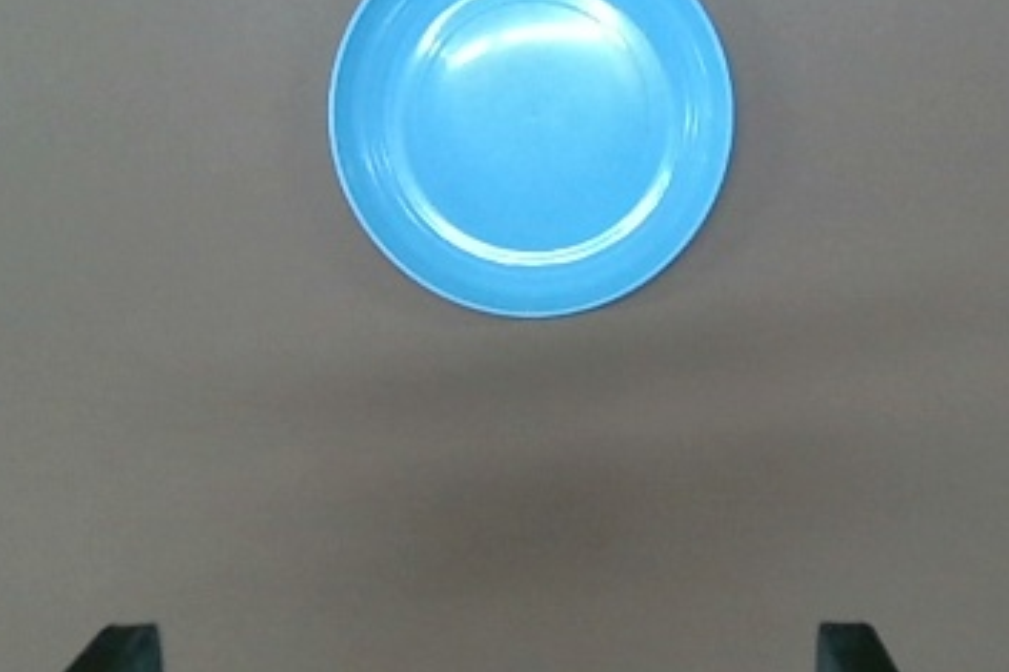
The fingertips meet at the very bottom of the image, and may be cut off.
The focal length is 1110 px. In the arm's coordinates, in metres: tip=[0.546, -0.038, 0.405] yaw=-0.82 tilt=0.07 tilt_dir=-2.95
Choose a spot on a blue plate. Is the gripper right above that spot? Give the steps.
Blue plate: pixel (533, 87)
Spot straight below the gripper: (571, 237)
Gap right in the picture ≈ -0.017 m
Gap up in the picture ≈ 0.076 m
Picture right, in the arm's axes = (cos(yaw), sin(yaw)) = (cos(-0.82), sin(-0.82)) = (0.682, -0.731)
Picture up, in the arm's axes = (-sin(yaw), cos(yaw)) = (0.731, 0.682)
Move = gap right * picture right + gap up * picture up = -0.017 * (0.682, -0.731) + 0.076 * (0.731, 0.682) = (0.044, 0.064) m
Goal = tip + move = (0.546, -0.038) + (0.044, 0.064) = (0.590, 0.026) m
Length of the move = sqrt(0.044^2 + 0.064^2) = 0.078 m
Lined up (within 0.02 m)? 0.078 >= 0.02, so no
